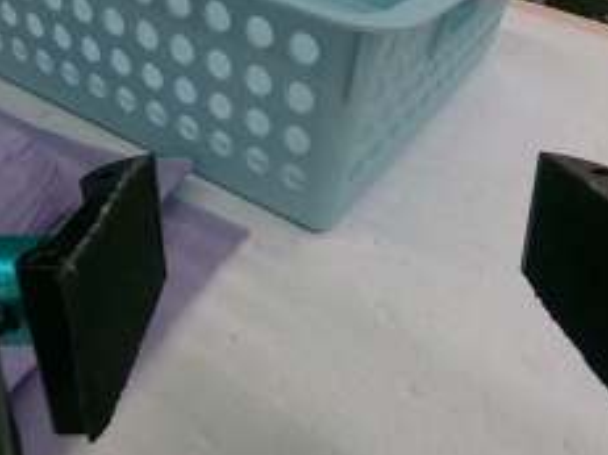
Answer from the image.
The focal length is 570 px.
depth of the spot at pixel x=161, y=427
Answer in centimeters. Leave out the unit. 14.6
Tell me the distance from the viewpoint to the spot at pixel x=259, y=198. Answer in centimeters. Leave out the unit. 20.8
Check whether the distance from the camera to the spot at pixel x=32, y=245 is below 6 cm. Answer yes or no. No
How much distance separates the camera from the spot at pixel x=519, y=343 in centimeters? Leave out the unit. 17.5
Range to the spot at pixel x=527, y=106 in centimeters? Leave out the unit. 29.1
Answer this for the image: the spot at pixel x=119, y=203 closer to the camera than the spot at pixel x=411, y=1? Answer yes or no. Yes
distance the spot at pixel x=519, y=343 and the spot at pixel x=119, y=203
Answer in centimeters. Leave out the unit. 13.3
